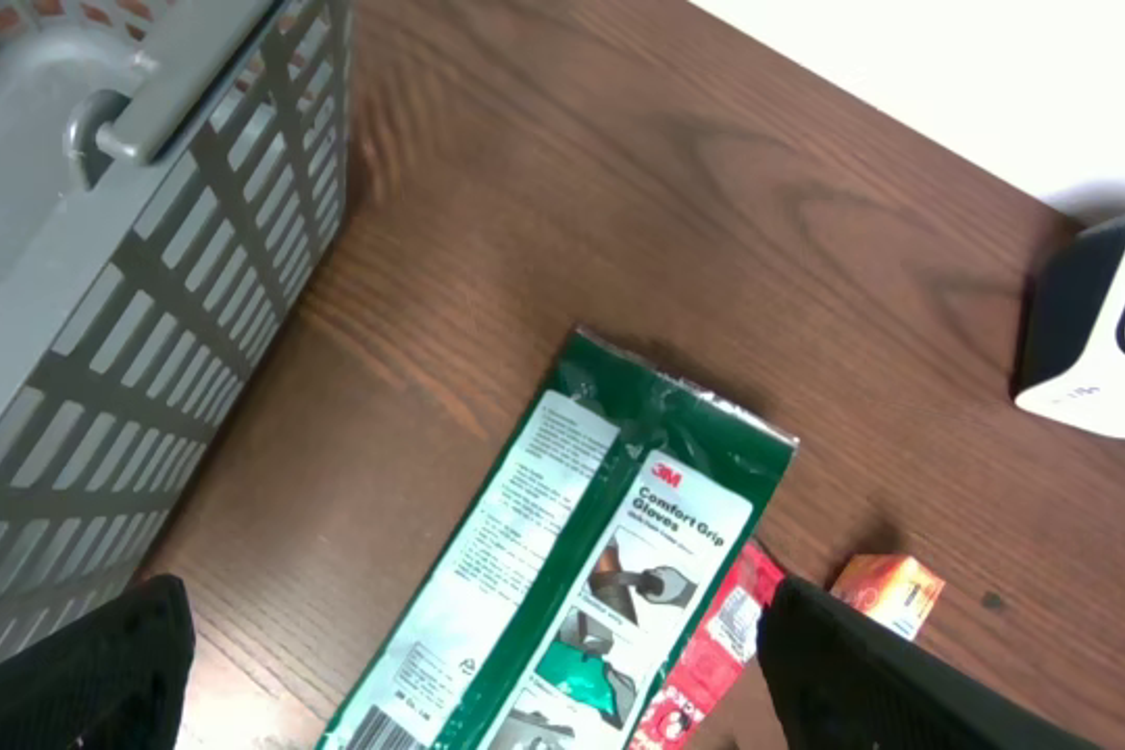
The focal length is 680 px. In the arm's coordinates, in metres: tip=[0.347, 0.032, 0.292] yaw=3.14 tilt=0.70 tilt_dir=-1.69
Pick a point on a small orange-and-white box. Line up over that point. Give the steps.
Small orange-and-white box: pixel (890, 586)
Spot straight below the gripper: (412, 560)
Error right in the image ≈ 0.250 m
Error up in the image ≈ -0.011 m
Image right, in the arm's axes = (cos(yaw), sin(yaw)) = (cos(3.14), sin(3.14)) = (-1.000, 0.002)
Image up, in the arm's axes = (-sin(yaw), cos(yaw)) = (-0.002, -1.000)
Move = error right · image right + error up · image up = 0.250 · (-1.000, 0.002) + (-0.011) · (-0.002, -1.000) = (-0.250, 0.011) m
Target = tip + move = (0.347, 0.032) + (-0.250, 0.011) = (0.097, 0.043) m
Length of the move = √((-0.250)² + 0.011²) = 0.250 m
Lined up already (within 0.02 m)? 0.250 ≥ 0.02, so no
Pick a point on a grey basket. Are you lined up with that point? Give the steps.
Grey basket: pixel (103, 311)
Spot straight below the gripper: (412, 560)
Error right in the image ≈ -0.094 m
Error up in the image ≈ 0.072 m
Image right, in the arm's axes = (cos(yaw), sin(yaw)) = (cos(3.14), sin(3.14)) = (-1.000, 0.002)
Image up, in the arm's axes = (-sin(yaw), cos(yaw)) = (-0.002, -1.000)
Move = error right · image right + error up · image up = -0.094 · (-1.000, 0.002) + 0.072 · (-0.002, -1.000) = (0.094, -0.072) m
Target = tip + move = (0.347, 0.032) + (0.094, -0.072) = (0.441, -0.040) m
Length of the move = √(0.094² + (-0.072)²) = 0.118 m
Lined up (within 0.02 m)? 0.118 ≥ 0.02, so no
